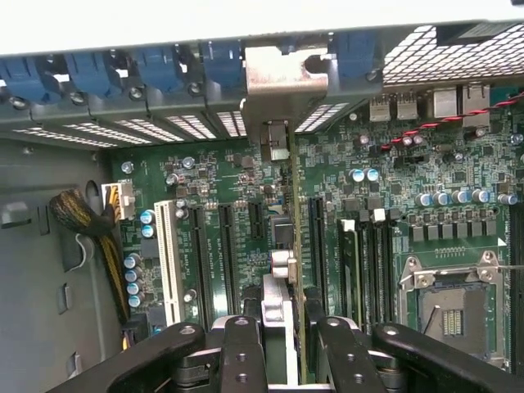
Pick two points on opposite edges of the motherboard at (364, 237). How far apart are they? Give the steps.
Physical span ≈ 27.6 cm
Opposite edges: (121, 237), (511, 237)
Span in pixels = 511 - 121 = 390 px
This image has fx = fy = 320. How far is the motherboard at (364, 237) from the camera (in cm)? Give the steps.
Depth = focal length * physical span / span in pixels = 320 * 27.6 / 390 = 22.6 cm
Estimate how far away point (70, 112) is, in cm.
11.0
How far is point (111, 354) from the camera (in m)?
0.209
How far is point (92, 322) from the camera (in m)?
0.191
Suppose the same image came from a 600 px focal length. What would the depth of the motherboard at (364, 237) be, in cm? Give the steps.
Depth = focal length * physical span / span in pixels = 600 * 27.6 / 390 = 42.5 cm
